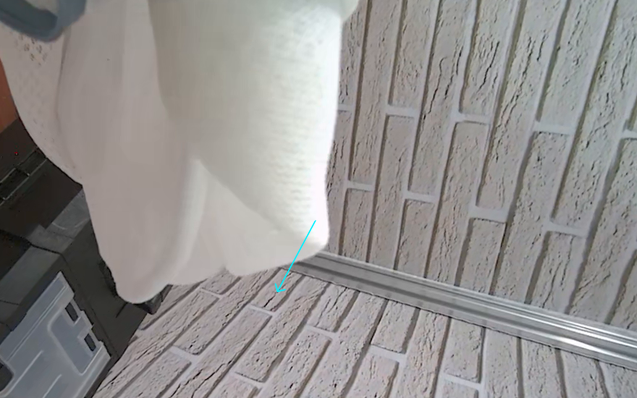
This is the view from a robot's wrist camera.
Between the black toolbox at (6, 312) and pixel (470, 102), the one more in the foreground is the black toolbox at (6, 312).
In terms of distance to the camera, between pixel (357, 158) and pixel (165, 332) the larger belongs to pixel (357, 158).
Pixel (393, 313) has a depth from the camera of 0.81 metres.
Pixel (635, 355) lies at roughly 0.78 metres from the camera.
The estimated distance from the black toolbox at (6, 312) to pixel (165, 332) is 0.35 metres.
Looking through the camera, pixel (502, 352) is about 0.76 metres away.
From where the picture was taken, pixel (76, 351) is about 0.41 metres away.
